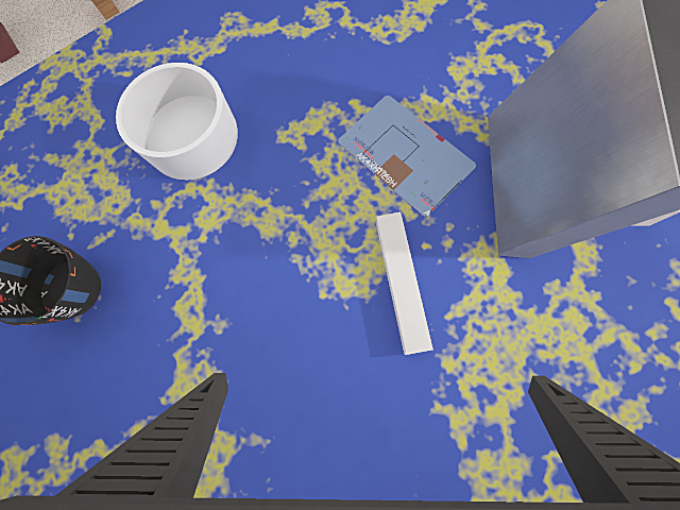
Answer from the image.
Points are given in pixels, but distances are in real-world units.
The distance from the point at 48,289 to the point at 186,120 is 15 cm.
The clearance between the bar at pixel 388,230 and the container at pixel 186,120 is 12 cm.
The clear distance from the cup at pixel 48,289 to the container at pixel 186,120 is 7 cm.
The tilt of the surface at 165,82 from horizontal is 88 deg.
